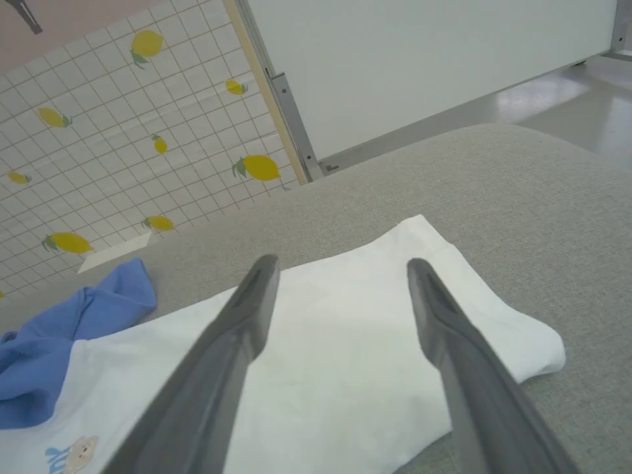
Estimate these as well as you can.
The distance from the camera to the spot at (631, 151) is 75 centimetres.
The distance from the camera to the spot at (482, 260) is 24 centimetres.
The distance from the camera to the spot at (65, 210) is 85 centimetres.
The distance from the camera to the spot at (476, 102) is 103 centimetres.
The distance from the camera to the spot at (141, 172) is 82 centimetres.
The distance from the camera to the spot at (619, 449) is 14 centimetres.
